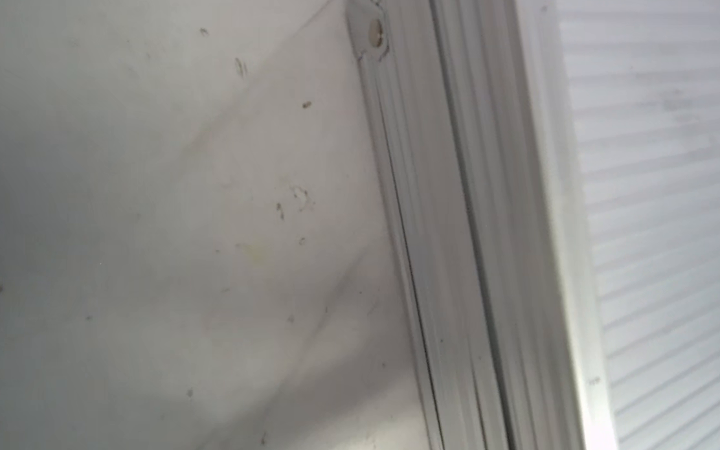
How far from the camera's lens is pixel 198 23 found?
4.39 inches

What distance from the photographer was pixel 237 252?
111 millimetres

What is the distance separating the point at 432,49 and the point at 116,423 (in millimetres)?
101

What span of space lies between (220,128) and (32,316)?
5.4 cm

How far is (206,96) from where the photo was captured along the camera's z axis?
0.11 meters

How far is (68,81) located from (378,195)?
7.2 cm

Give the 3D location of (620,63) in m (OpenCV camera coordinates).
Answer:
(0.053, -0.030, 0.085)

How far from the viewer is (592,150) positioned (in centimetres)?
8.2

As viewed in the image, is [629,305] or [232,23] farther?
[232,23]

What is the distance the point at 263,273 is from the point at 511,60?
73 millimetres

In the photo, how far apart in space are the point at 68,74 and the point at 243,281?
0.177ft

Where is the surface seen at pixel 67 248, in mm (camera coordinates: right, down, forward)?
(-61, 5, 100)

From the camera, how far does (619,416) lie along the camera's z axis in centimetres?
7.9

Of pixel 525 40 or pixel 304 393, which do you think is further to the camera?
pixel 304 393

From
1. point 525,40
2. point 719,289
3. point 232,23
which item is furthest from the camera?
point 232,23

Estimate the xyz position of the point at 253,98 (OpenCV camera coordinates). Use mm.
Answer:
(-25, -28, 115)

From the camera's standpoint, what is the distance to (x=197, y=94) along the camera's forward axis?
11.0 cm

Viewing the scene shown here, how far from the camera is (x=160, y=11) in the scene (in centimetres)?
10.9

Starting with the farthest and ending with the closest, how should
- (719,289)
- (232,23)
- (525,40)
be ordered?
(232,23) > (719,289) > (525,40)

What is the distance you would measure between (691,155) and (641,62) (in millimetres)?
24

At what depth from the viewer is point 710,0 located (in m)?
0.09

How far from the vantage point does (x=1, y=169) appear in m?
0.10
